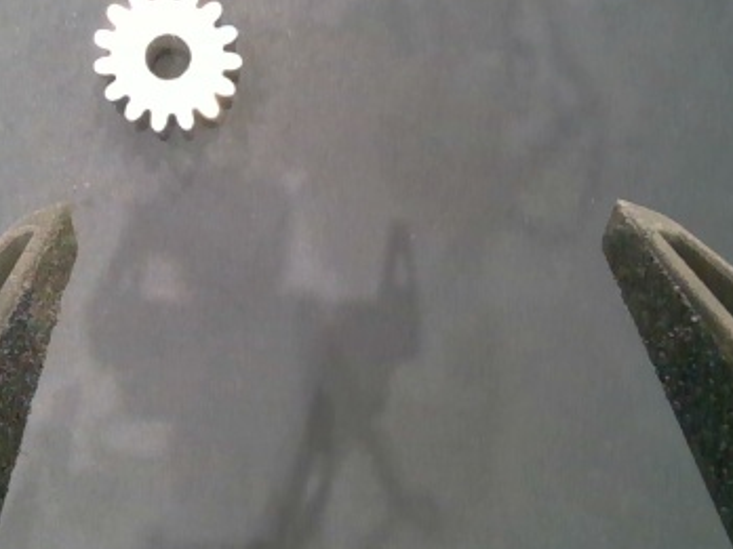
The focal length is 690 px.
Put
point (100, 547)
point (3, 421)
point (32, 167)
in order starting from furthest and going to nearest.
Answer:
1. point (100, 547)
2. point (32, 167)
3. point (3, 421)

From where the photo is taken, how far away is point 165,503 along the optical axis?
0.271 m

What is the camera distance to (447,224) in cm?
27.9

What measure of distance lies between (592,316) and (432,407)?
7.6 centimetres

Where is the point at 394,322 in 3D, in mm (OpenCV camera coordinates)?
(10, 19, 280)

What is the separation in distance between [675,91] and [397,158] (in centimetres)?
11.7

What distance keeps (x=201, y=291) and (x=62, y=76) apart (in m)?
0.097

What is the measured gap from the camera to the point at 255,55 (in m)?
0.255

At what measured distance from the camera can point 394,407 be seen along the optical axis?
28.5 centimetres

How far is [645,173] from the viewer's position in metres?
0.293

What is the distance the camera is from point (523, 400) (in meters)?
0.296

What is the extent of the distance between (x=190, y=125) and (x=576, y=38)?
0.157 meters

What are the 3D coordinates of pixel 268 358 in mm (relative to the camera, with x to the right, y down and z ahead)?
(-40, 34, 271)

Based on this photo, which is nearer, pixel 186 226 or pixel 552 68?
pixel 186 226

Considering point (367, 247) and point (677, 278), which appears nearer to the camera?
point (677, 278)

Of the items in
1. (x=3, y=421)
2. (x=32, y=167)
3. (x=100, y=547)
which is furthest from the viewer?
(x=100, y=547)

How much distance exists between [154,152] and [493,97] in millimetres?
134

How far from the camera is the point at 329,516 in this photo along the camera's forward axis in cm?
28.5

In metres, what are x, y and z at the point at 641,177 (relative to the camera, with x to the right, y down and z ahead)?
(0.110, -0.040, 0.293)

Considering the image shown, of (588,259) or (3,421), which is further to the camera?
(588,259)

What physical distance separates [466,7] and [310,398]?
166 mm

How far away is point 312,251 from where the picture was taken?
269mm

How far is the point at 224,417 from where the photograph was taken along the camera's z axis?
271 mm
